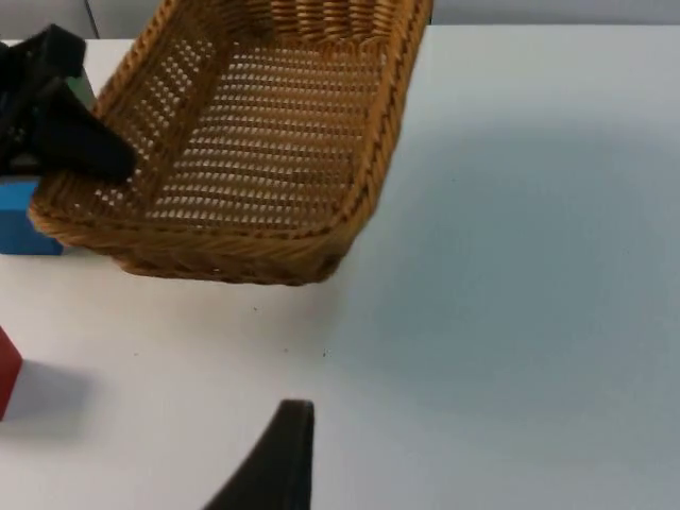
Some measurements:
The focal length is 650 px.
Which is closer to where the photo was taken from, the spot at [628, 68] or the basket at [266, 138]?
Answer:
basket at [266, 138]
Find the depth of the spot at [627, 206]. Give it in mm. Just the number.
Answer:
558
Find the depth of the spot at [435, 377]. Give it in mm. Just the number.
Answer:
449
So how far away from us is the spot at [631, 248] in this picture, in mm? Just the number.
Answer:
526
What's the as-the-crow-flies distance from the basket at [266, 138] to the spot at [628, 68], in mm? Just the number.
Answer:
439
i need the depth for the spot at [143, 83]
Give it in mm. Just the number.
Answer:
455
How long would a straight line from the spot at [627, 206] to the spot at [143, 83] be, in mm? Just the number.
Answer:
403
